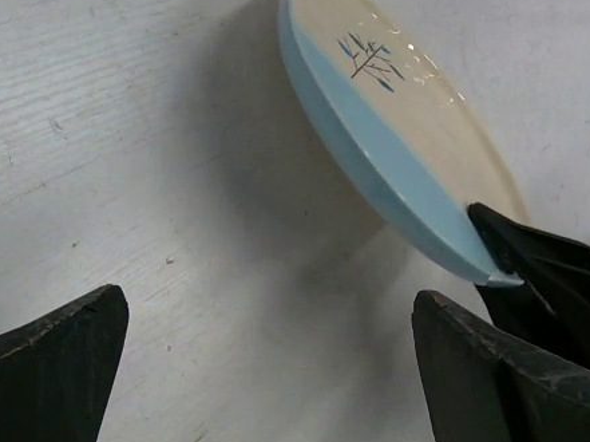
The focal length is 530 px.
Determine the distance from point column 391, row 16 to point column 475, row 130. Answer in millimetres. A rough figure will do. 102 mm.
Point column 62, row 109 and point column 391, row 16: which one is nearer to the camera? Point column 62, row 109.
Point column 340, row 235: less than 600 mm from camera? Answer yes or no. Yes.
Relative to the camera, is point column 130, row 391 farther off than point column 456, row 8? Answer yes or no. No.
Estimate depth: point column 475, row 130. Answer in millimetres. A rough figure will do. 359 mm.
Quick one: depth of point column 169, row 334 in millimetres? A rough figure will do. 261 mm.
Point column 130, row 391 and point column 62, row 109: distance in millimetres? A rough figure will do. 134 mm.
